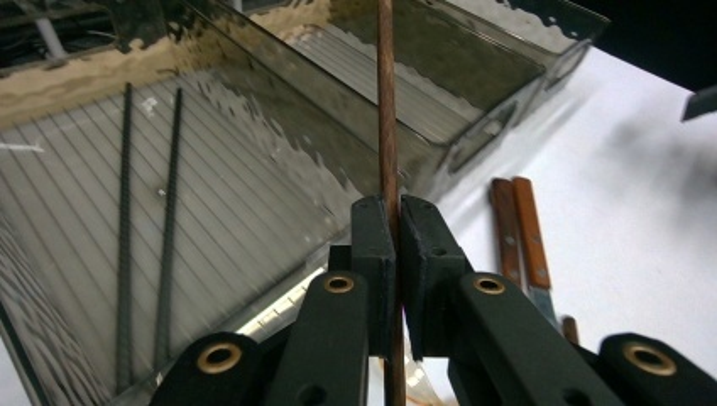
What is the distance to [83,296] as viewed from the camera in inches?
7.54

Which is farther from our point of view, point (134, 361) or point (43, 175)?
point (43, 175)

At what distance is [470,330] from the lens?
6.5 centimetres

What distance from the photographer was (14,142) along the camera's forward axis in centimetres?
24.5

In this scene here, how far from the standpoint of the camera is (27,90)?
0.255 m

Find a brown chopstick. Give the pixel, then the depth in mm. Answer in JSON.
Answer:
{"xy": [388, 119], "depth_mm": 123}

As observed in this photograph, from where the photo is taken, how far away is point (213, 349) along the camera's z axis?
0.190ft

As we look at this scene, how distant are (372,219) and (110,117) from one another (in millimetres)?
271

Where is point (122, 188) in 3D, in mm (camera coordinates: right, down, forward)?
(-153, -9, 236)

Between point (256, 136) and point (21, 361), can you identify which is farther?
point (256, 136)

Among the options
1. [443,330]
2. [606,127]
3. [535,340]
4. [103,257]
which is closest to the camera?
[535,340]

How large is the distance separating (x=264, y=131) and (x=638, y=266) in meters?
0.293

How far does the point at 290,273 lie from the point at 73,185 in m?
0.151

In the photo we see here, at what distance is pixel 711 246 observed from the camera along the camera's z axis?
0.984 feet

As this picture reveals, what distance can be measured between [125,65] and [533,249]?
338mm

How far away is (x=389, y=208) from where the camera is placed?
0.349 ft

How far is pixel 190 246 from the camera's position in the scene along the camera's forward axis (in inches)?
8.63

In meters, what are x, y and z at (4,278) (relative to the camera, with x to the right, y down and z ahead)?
(-0.137, 0.029, 0.141)
